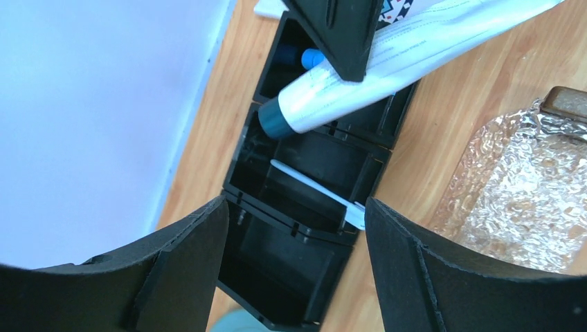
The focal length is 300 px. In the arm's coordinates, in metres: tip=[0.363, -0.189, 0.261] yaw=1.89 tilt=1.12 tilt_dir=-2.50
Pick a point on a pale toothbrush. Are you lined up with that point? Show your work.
Pale toothbrush: at (311, 182)
Spot straight below the gripper: (406, 207)
Error right in the picture: about -0.108 m
Error up in the picture: about 0.030 m
Picture right, in the arm's axes = (cos(yaw), sin(yaw)) = (cos(1.89), sin(1.89)) = (-0.314, 0.949)
Picture up, in the arm's axes = (-sin(yaw), cos(yaw)) = (-0.949, -0.314)
Move = error right * picture right + error up * picture up = -0.108 * (-0.314, 0.949) + 0.030 * (-0.949, -0.314) = (0.005, -0.112) m
Goal = tip + move = (0.363, -0.189) + (0.005, -0.112) = (0.368, -0.301) m
Length of the move = sqrt(0.005^2 + (-0.112)^2) = 0.112 m
Lined up (within 0.02 m)? 0.112 >= 0.02, so no
